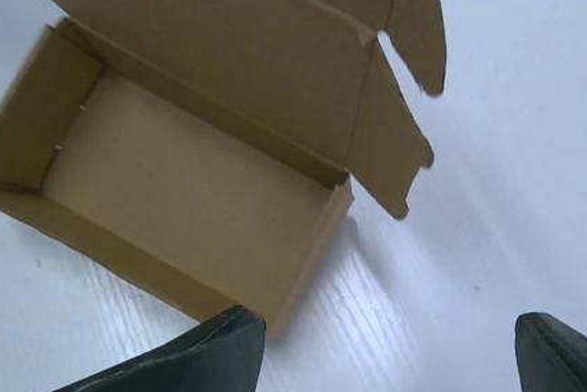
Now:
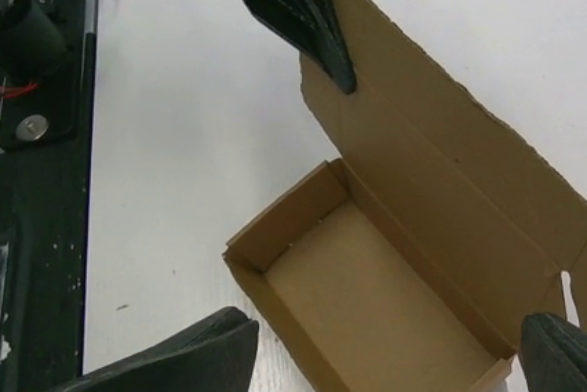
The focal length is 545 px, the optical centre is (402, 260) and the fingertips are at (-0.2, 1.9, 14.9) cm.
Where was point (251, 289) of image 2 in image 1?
[27, 213]
